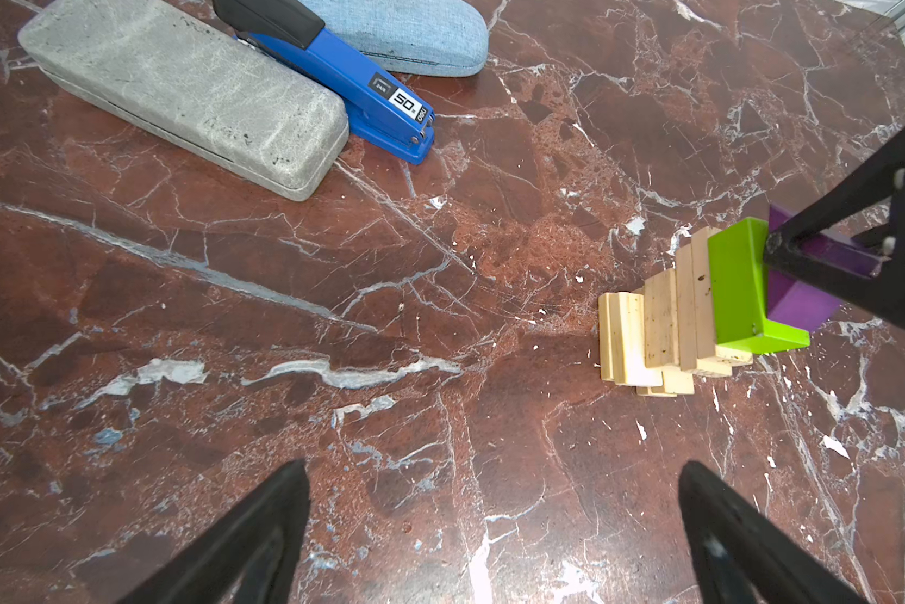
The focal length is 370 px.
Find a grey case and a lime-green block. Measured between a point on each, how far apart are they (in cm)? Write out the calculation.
Grey case: at (180, 80), depth ≈ 21.6 cm
Lime-green block: at (737, 284), depth ≈ 19.3 cm
Gap across the image ≈ 33.3 cm
Depth gap = 21.6 − 19.3 = 2.3 cm
Total distance = √(gap across the image² + depth gap²) = √(33.3² + 2.3²) = 33.4 cm
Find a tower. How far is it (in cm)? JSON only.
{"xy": [666, 325], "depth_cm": 23.8}
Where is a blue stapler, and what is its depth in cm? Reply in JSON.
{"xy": [340, 74], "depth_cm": 23.6}
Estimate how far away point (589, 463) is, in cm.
25.2
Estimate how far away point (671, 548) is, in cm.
25.0
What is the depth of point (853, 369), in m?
0.34
